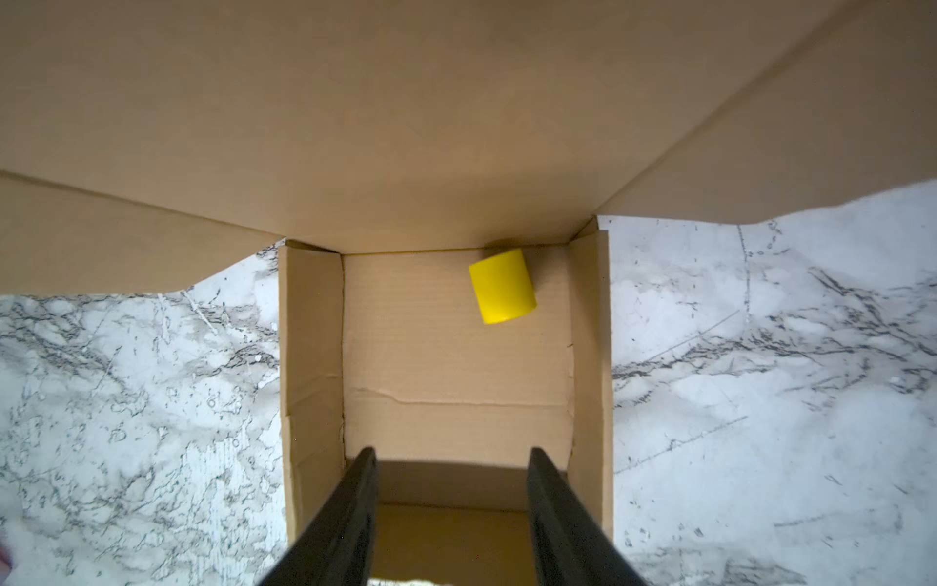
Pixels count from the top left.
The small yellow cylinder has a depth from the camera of 0.166 m.
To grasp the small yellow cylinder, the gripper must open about 0.029 m.
